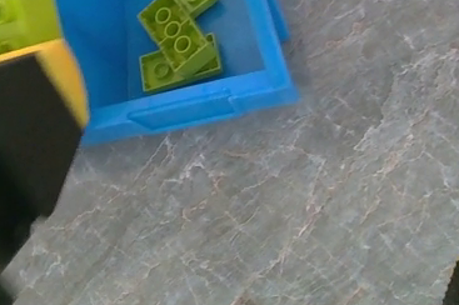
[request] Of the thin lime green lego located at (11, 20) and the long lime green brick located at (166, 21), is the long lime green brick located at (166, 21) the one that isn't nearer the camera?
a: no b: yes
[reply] b
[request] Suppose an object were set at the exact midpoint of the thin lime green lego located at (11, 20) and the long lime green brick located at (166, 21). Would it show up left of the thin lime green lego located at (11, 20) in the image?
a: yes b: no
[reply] b
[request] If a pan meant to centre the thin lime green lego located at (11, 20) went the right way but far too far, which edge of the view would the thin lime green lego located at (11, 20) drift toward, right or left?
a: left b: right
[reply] b
